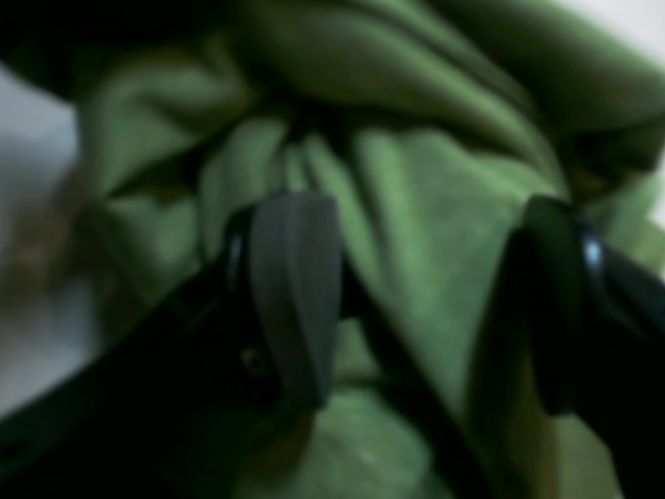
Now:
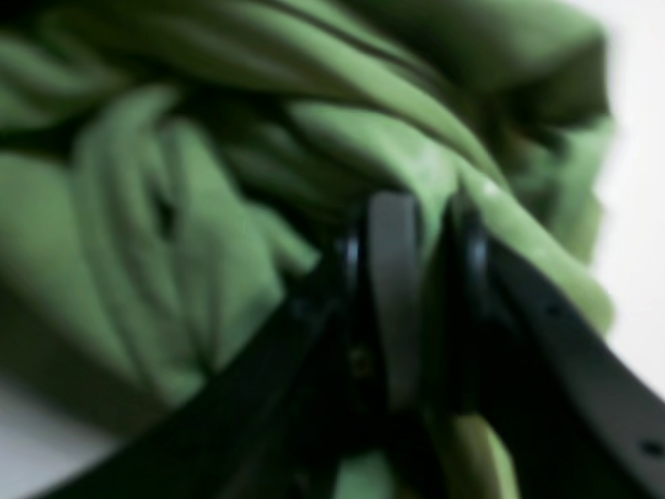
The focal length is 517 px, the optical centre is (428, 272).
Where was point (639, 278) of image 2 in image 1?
out of view
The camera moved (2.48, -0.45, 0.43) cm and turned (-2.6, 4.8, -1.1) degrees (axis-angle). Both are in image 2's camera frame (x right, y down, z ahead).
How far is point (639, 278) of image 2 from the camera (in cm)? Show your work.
In image 1: out of view, so can't triangulate
Estimated depth ≈ 20.6 cm
